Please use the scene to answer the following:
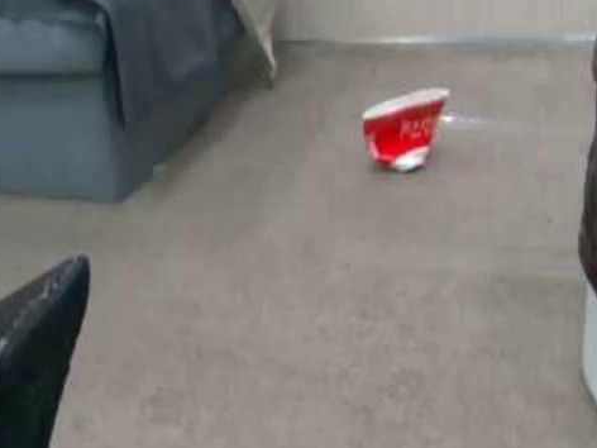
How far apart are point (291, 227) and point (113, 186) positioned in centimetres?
28.8

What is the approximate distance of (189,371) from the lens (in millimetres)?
626

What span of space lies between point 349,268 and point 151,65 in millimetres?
399

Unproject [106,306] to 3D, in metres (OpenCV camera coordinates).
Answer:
(-0.224, 0.073, 0.719)

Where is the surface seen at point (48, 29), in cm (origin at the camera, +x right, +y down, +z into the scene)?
(-34.5, -20.0, 86.0)

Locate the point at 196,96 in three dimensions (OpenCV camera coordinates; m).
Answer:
(-0.189, -0.175, 1.164)

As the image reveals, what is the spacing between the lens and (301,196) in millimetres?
944

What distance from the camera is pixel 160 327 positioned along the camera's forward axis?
0.689 metres

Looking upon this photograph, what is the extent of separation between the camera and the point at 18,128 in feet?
3.115

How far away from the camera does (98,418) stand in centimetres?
57.3

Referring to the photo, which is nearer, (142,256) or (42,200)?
(142,256)

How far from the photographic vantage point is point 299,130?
3.761 feet

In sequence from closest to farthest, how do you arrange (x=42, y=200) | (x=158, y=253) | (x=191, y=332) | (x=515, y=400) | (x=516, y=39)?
(x=515, y=400), (x=191, y=332), (x=158, y=253), (x=42, y=200), (x=516, y=39)

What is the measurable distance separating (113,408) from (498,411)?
35.9 cm

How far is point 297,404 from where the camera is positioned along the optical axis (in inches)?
22.97

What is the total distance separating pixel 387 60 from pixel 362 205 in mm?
589

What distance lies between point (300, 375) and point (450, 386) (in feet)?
0.476

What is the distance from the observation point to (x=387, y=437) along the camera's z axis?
1.788 ft

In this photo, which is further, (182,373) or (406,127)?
(406,127)

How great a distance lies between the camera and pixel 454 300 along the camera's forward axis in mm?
714

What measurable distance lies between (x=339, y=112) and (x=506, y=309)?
57.7 cm

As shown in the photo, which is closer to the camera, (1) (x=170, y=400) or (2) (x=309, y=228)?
(1) (x=170, y=400)

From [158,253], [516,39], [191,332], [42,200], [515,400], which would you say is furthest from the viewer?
[516,39]
